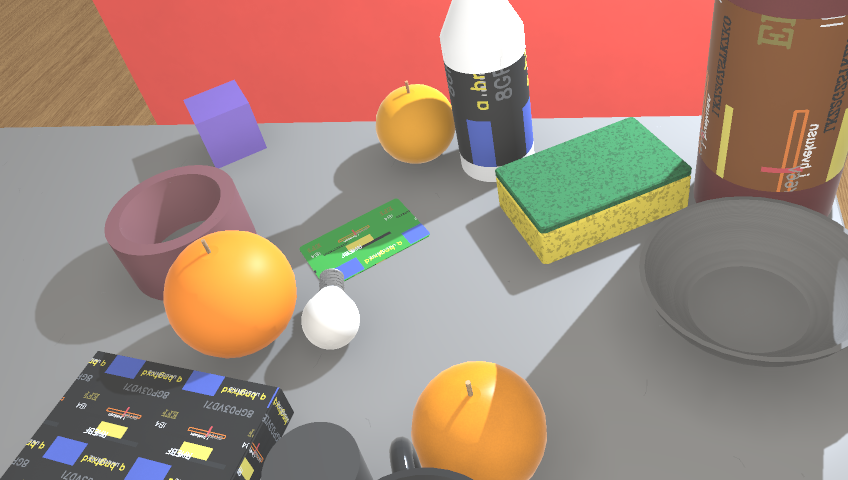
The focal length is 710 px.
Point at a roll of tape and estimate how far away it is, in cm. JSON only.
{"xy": [169, 214], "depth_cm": 56.7}
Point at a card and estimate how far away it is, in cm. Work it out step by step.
Pixel: (365, 240)
Opposite edges: (313, 269), (413, 215)
Size in the image = √((413 - 313)² + (269 - 215)²) = 114 px
True size ≈ 8.5 cm
Distance = focal length × true size / size in the image = 710 × 8.5 / 114 = 52.9 cm
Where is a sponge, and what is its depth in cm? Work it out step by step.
Pixel: (592, 188)
Opposite edges: (511, 220), (675, 153)
Size in the image = √((675 - 511)² + (220 - 153)²) = 177 px
True size ≈ 11.9 cm
Distance = focal length × true size / size in the image = 710 × 11.9 / 177 = 47.7 cm
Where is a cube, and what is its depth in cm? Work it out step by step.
Pixel: (225, 123)
Opposite edges: (211, 89), (240, 158)
Size in the image = √((240 - 211)² + (158 - 89)²) = 75 px
True size ≈ 6.6 cm
Distance = focal length × true size / size in the image = 710 × 6.6 / 75 = 62.5 cm
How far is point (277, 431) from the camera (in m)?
0.415
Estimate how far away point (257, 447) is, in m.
0.397
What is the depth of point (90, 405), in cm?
42.9
